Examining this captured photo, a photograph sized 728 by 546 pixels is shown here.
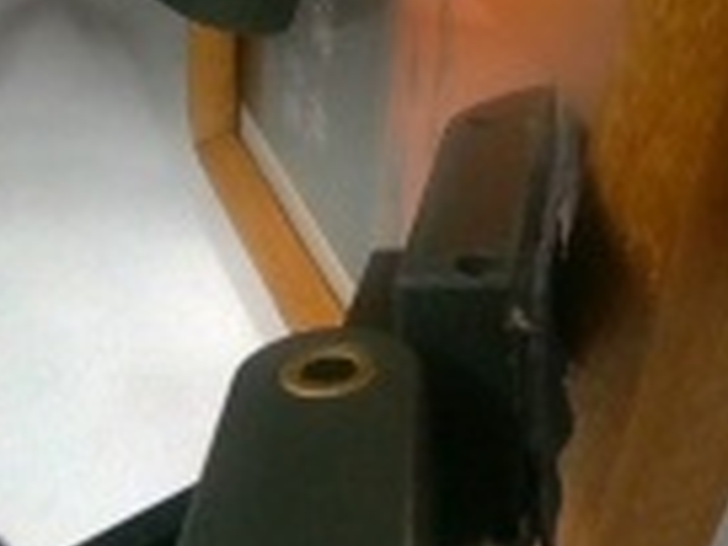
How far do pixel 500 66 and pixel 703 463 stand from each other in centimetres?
3.9

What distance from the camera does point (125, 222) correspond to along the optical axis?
0.736 ft

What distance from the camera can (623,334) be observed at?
0.087m

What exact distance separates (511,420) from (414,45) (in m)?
0.061

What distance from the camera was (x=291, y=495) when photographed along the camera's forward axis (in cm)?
6.4

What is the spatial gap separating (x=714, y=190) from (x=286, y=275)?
11.7 centimetres

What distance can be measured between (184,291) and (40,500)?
0.129 ft

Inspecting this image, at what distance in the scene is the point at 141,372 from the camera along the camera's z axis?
0.202m

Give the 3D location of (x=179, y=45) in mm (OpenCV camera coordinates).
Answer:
(-38, -48, 251)

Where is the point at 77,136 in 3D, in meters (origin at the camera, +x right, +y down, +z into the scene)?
(-0.055, -0.028, 0.243)

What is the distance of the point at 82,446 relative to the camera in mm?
196

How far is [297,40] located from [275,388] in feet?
0.362

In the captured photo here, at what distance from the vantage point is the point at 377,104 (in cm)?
14.7

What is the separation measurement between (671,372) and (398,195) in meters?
0.064

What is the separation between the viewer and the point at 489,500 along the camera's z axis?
0.079 m

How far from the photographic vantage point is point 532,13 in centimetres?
9.3

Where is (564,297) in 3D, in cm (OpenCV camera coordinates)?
(1.6, 0.2, 9.3)

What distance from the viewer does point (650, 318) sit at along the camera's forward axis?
8.4cm
